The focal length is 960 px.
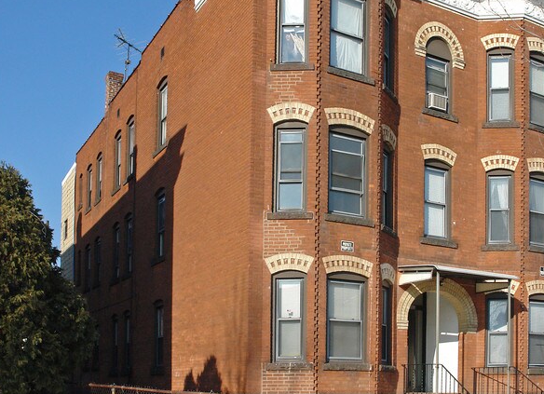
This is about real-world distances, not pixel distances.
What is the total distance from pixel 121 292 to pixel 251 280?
11861 mm

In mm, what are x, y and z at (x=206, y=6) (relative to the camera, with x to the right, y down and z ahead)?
(-1649, -4770, 23947)

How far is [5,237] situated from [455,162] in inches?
491

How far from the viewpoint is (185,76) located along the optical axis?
25.2 m

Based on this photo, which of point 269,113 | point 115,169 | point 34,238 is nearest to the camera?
point 34,238

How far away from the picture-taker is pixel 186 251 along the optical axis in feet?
79.0

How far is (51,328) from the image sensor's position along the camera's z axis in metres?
15.4

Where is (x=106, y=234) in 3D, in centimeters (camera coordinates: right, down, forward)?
(-576, 129, 3387)

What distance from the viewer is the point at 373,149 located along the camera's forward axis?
2103 centimetres

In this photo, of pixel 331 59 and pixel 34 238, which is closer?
pixel 34 238

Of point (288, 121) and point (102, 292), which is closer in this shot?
point (288, 121)

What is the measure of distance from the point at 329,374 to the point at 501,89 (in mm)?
9190

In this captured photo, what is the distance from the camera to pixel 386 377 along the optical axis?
68.5 ft

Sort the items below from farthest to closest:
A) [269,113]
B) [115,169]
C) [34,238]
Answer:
[115,169]
[269,113]
[34,238]

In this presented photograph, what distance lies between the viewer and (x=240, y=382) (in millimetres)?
19834

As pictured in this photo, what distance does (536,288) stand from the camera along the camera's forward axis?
2373cm

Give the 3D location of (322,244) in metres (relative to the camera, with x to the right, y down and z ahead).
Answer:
(1.07, 0.99, 20.09)

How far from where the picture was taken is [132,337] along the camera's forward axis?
2872cm

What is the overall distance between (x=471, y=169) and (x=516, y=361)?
15.9 ft

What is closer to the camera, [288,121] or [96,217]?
[288,121]

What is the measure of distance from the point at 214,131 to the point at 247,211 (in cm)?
319

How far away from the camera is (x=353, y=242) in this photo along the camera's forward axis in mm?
20465

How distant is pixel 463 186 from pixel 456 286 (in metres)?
2.62
